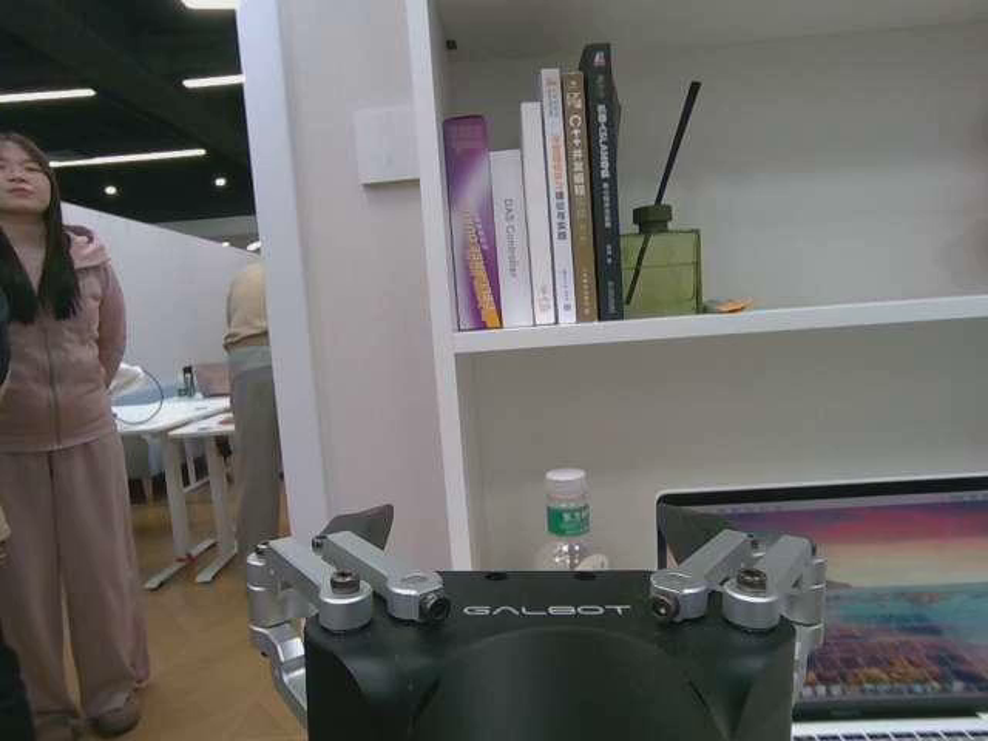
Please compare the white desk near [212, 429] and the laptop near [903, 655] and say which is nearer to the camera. the laptop
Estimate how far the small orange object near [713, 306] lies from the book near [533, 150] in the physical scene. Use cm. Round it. about 23 centimetres
